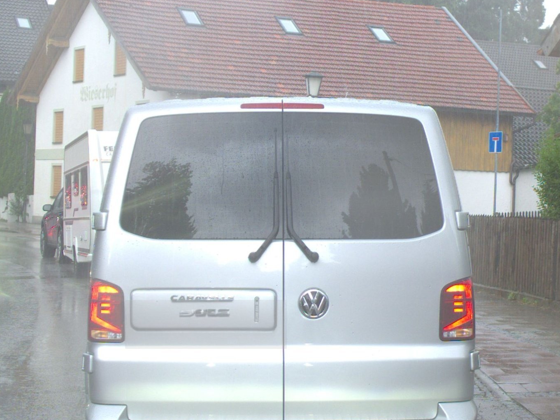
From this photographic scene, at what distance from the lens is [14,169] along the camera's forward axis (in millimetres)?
61988

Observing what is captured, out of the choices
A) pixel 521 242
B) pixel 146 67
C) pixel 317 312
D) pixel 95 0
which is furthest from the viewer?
pixel 95 0

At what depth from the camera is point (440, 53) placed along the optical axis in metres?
53.6

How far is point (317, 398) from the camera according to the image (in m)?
6.23

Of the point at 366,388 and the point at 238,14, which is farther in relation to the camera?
the point at 238,14

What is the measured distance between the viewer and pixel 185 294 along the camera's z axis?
244 inches

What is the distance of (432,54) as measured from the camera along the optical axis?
175 ft

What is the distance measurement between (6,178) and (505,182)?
23.1 metres

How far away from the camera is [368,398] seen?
6.20 metres

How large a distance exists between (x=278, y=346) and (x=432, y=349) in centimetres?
68

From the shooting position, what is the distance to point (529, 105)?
51.7 metres

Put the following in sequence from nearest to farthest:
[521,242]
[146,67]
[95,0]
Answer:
[521,242] < [146,67] < [95,0]

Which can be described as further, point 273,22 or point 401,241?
point 273,22

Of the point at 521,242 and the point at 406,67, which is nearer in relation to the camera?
the point at 521,242

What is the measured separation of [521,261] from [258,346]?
13310 mm

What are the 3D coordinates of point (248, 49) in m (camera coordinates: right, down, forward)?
(-1.11, -5.59, 49.42)

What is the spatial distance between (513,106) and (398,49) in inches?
192

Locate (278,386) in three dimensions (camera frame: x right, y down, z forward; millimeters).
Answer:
(-7, 775, 6211)

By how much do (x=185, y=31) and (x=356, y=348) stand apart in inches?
1730

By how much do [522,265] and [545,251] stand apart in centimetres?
105

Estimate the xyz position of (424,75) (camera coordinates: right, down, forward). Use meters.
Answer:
(5.27, -4.87, 51.36)

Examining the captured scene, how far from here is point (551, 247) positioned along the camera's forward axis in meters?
18.0

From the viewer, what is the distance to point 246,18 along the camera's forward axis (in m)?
51.6
